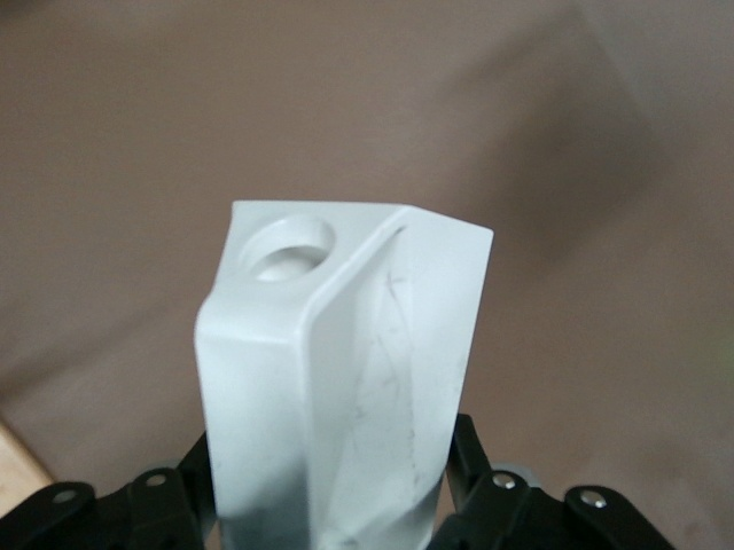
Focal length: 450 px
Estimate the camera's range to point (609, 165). 59.1cm
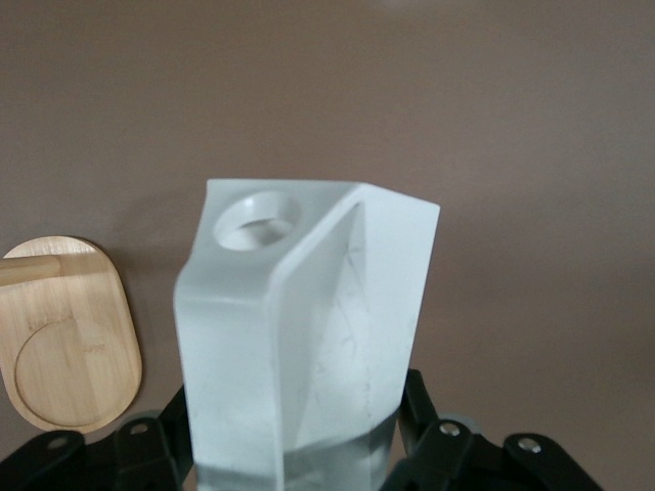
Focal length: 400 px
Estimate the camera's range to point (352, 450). 14.7cm
